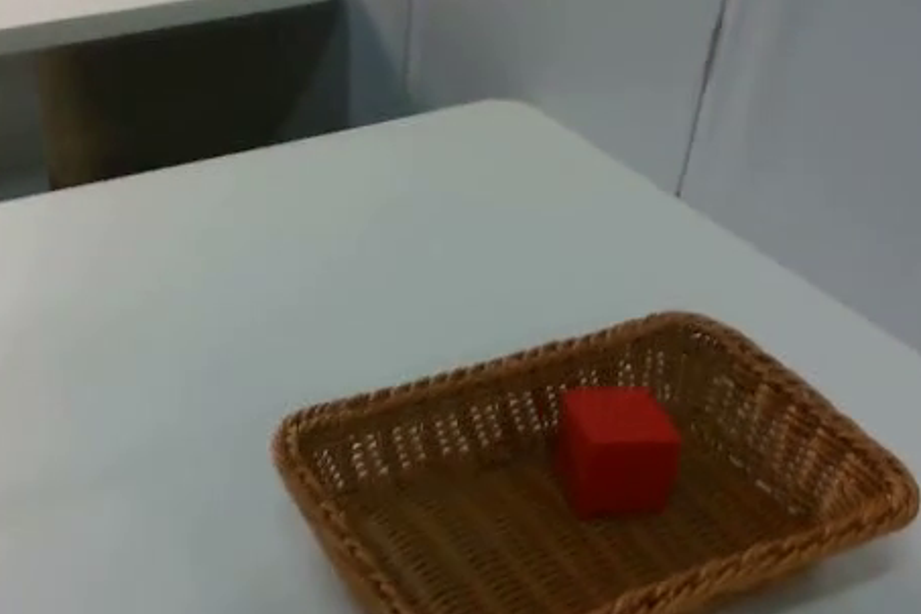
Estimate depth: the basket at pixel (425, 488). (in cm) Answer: Around 66.9 cm
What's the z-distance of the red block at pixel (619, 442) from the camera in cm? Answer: Around 62.6 cm
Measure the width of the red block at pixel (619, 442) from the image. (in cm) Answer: Around 6.5 cm
